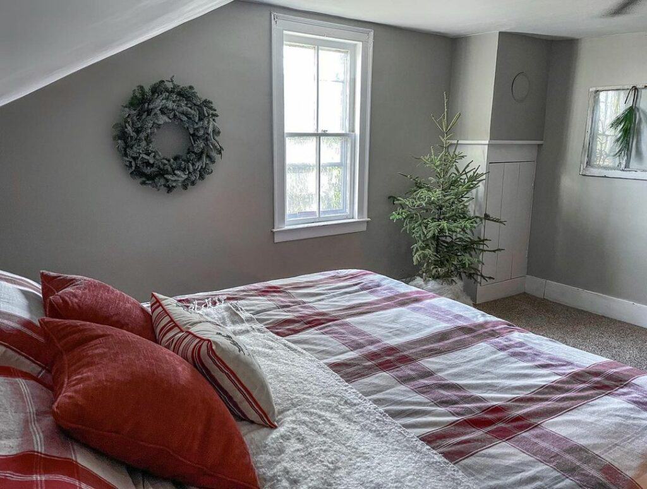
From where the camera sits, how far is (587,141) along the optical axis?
13.3 feet

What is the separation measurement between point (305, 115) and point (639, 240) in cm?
280

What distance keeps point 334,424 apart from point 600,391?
2.68 ft

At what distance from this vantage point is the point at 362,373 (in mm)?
1521

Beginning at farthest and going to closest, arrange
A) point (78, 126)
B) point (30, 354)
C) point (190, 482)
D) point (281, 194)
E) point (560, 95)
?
1. point (560, 95)
2. point (281, 194)
3. point (78, 126)
4. point (30, 354)
5. point (190, 482)

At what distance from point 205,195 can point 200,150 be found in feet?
1.04

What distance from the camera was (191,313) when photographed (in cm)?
151

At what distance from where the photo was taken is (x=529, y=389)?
145 cm

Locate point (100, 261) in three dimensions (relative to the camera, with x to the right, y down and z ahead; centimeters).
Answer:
(-138, 11, 299)

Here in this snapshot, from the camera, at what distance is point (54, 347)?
1.09m

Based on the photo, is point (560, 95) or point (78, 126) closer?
point (78, 126)

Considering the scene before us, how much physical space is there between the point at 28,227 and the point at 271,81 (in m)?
1.77

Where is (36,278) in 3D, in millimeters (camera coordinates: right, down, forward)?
(-1687, 199, 2859)

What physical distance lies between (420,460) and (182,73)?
8.93 ft

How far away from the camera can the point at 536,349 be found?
1720mm

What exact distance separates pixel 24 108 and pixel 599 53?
4135mm

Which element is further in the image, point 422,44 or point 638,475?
point 422,44

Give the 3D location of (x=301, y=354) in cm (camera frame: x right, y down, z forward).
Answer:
(-7, 37, 162)

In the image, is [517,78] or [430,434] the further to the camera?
[517,78]

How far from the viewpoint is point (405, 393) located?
1409 mm

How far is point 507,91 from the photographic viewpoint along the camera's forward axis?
4.04 m

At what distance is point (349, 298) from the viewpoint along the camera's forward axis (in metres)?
2.22

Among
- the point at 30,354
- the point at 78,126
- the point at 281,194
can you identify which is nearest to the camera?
the point at 30,354
